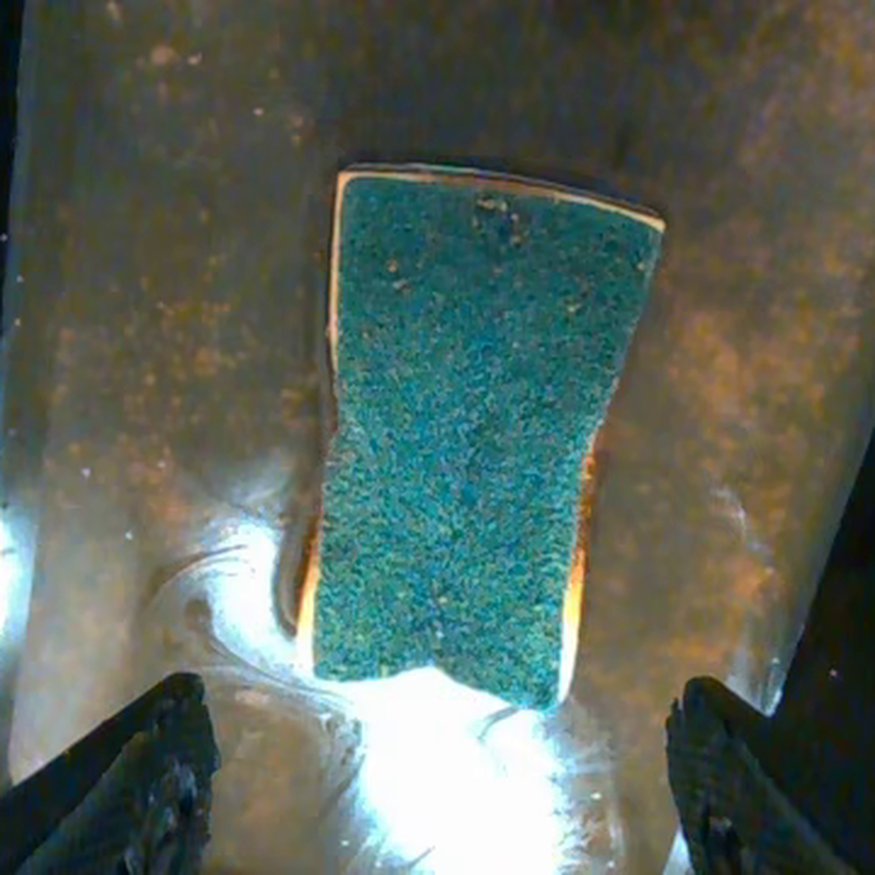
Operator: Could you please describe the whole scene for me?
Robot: The view looks down on a glossy, mottled brown surface with a green, rough-textured sponge lying near the middle. Bright white glare reflects off the surface around the sponge's lower end. Two dark gripper fingers reach in from the bottom corners, and darker areas show along the left and right edges.
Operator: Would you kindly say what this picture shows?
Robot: A green scouring sponge with narrowed sides lies on a shiny, brownish surface, with a dark gripper finger at each lower corner.
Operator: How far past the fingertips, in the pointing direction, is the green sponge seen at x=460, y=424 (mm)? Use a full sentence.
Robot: The approach depth from the fingertips to the green sponge seen at x=460, y=424 is about 47 mm.
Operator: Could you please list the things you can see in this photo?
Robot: Green scouring sponge, brownish shiny surface, two dark gripper fingers
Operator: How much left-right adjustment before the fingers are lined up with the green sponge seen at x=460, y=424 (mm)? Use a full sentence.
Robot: The lateral shift required before the jaws line up with the green sponge seen at x=460, y=424 is 4 mm to the right.
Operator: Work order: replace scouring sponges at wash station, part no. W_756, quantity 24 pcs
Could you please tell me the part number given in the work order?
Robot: W_756
